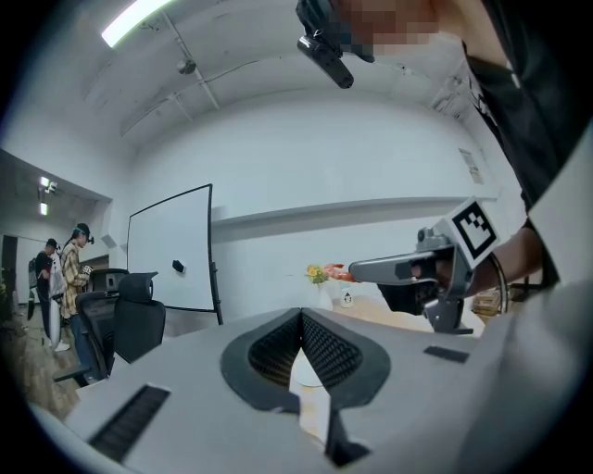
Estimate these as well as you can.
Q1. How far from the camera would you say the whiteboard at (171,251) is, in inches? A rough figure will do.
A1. It's 33 inches away.

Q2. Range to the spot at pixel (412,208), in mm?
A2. Somewhere near 1066 millimetres.

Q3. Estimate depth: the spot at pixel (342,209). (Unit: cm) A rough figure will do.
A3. Estimated at 111 centimetres.

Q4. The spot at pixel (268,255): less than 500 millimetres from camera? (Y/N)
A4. N

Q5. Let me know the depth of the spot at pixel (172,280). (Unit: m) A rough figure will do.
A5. 0.82 metres from the camera.

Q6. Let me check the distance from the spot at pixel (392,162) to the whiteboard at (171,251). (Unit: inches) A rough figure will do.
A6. It comes to 77 inches.

